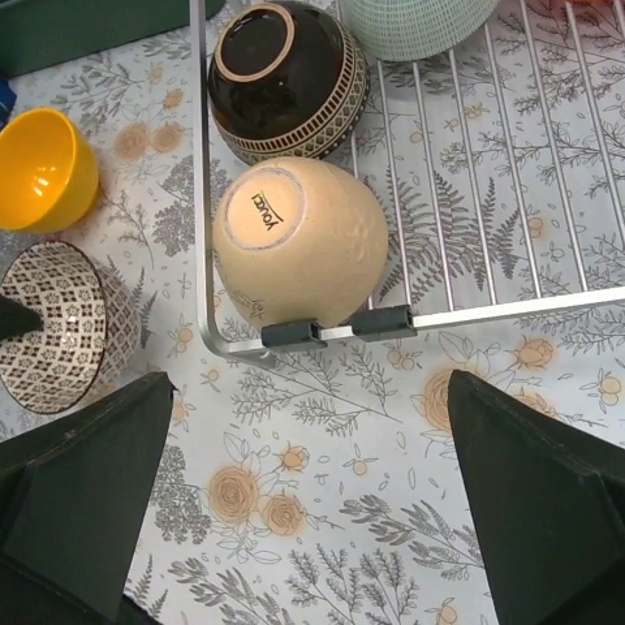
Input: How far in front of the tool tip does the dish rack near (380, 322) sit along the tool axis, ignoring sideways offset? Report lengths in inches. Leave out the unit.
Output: 3.4
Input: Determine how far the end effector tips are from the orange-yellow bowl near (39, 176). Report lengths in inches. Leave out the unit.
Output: 17.2
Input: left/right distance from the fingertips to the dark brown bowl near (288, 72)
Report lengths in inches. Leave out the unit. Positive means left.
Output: +0.6
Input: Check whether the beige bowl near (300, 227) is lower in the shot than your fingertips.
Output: no
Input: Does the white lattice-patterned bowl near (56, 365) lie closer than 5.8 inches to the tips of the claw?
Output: no
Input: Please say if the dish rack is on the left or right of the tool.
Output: right
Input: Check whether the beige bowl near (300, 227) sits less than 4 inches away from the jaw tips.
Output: no
